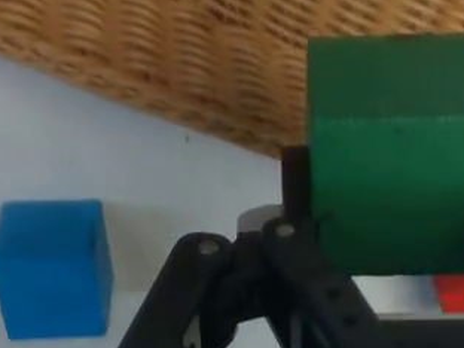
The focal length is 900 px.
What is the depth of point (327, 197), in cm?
20.5
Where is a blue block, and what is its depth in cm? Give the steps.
Pixel: (49, 261)
Edge pixels: (47, 201), (54, 336)
Size in the image = √((54 - 47)² + (336 - 201)²) = 135 px
True size ≈ 6.8 cm
Depth = focal length · true size / size in the image = 900 · 6.8 / 135 = 45.3 cm
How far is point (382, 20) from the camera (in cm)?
39.6
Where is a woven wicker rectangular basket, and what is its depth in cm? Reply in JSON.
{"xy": [185, 27], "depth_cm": 38.1}
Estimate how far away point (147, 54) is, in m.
0.36
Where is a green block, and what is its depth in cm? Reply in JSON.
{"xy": [415, 228], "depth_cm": 21.1}
